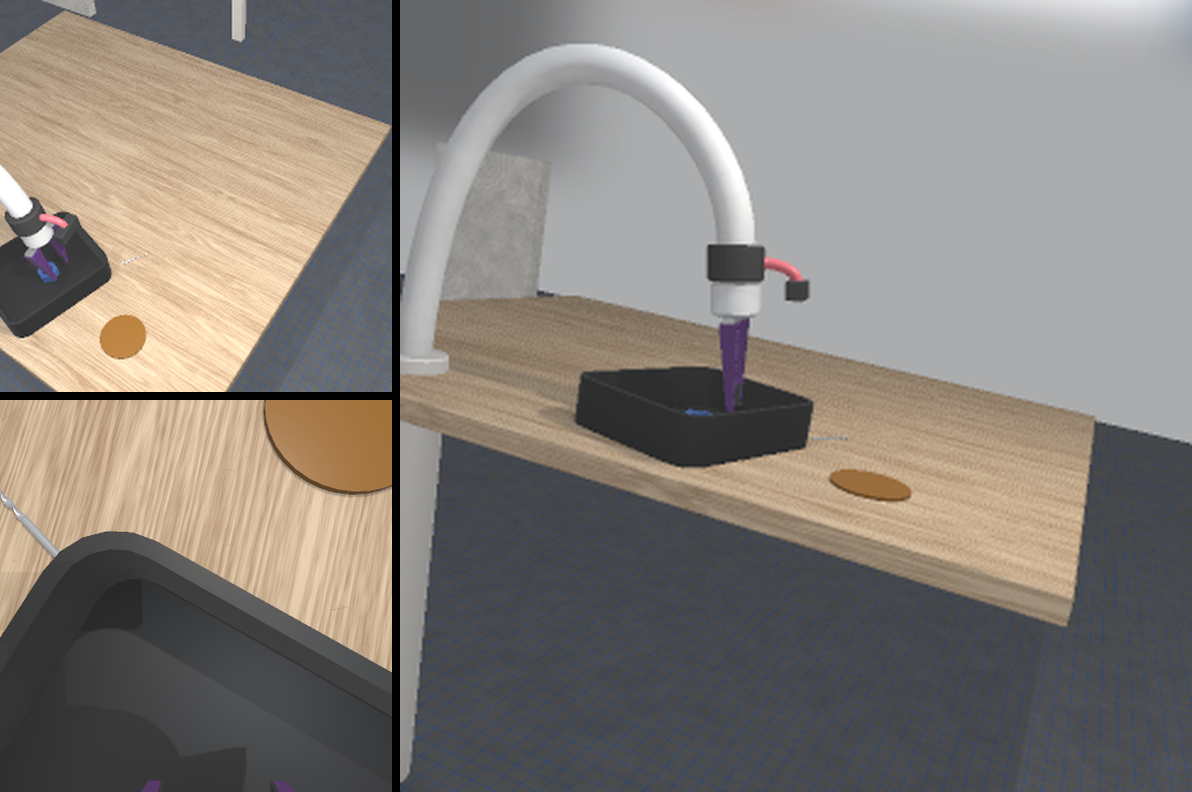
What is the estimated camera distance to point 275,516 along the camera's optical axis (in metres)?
0.191

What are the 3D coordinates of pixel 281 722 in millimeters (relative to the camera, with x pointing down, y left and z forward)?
(61, -41, 173)

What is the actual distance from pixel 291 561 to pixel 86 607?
106 millimetres

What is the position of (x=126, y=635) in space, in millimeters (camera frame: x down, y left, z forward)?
(20, 34, 176)

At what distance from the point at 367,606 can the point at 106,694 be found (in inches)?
5.44

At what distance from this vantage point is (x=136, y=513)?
0.189 metres

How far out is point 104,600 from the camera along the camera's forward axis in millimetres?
178

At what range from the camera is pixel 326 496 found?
193mm

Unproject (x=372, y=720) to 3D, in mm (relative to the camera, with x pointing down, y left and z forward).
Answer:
(60, -85, 174)

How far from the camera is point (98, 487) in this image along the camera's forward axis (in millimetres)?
190

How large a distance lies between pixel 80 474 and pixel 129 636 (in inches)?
3.60

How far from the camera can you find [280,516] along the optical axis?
191mm

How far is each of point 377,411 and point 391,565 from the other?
0.085 metres

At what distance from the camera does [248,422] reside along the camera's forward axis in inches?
7.81

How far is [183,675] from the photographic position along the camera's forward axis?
0.174 m

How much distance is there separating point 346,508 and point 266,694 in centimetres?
10.7

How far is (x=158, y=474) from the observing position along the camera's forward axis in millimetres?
192
